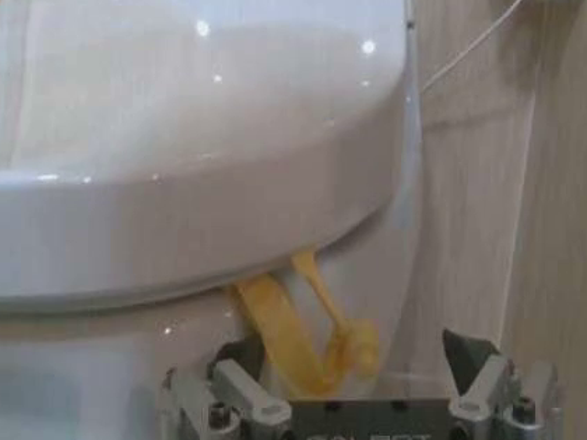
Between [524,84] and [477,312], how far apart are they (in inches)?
11.95

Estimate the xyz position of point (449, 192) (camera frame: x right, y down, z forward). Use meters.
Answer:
(0.271, -0.037, 0.753)

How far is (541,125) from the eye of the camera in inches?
27.30

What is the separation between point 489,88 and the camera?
0.727 metres

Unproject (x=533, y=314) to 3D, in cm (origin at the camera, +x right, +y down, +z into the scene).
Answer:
(37.2, 11.0, 66.0)

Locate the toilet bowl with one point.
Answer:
[14, 416]

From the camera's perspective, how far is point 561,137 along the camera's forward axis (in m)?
0.628

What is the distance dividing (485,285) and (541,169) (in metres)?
0.175

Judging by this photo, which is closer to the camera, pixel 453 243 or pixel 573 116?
pixel 573 116

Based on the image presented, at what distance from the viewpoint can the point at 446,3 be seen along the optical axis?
0.750 metres

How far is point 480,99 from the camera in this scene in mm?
732

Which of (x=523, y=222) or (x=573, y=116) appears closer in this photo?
(x=573, y=116)

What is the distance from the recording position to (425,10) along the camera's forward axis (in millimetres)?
753

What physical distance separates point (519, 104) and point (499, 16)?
120 millimetres

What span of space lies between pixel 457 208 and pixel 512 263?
0.120 meters

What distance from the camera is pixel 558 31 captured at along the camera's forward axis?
26.21 inches

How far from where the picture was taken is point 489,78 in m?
0.727

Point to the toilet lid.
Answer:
[167, 109]
